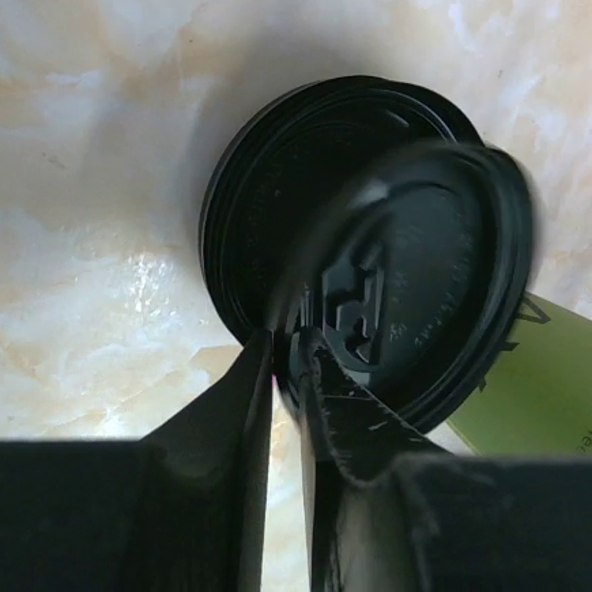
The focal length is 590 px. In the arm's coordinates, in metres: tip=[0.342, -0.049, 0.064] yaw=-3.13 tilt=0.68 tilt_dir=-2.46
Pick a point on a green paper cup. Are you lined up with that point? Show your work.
Green paper cup: at (587, 393)
Going straight down, the gripper lands at: (202, 266)
Offset right in the picture ≈ 0.102 m
Offset up in the picture ≈ -0.041 m
Picture right, in the arm's axes = (cos(yaw), sin(yaw)) = (cos(-3.13), sin(-3.13)) = (-1.000, -0.012)
Picture up, in the arm's axes = (-sin(yaw), cos(yaw)) = (0.012, -1.000)
Move = offset right * picture right + offset up * picture up = 0.102 * (-1.000, -0.012) + (-0.041) * (0.012, -1.000) = (-0.102, 0.040) m
Target = tip + move = (0.342, -0.049) + (-0.102, 0.040) = (0.240, -0.009) m
Distance to move = sqrt((-0.102)^2 + 0.040^2) = 0.110 m
Lined up (within 0.02 m)? 0.110 >= 0.02, so no
